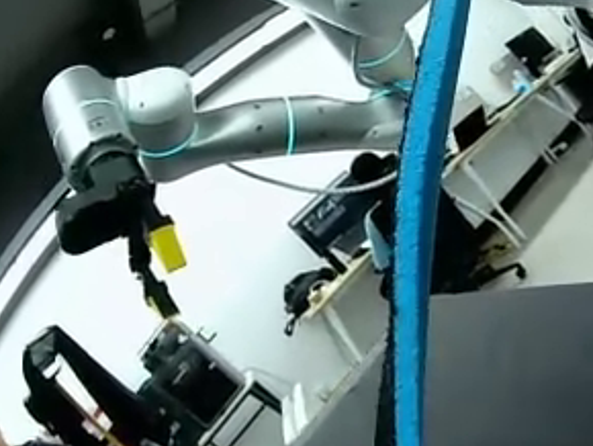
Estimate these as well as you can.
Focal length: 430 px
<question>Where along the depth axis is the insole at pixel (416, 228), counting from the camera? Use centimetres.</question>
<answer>8.0 centimetres</answer>
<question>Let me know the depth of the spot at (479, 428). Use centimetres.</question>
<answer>40.2 centimetres</answer>
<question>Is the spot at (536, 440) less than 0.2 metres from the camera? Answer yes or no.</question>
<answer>No</answer>
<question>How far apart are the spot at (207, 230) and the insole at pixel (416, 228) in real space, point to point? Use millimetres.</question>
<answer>3115 millimetres</answer>
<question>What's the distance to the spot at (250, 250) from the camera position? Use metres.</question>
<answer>3.134 metres</answer>
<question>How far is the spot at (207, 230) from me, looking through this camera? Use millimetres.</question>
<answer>3121 millimetres</answer>
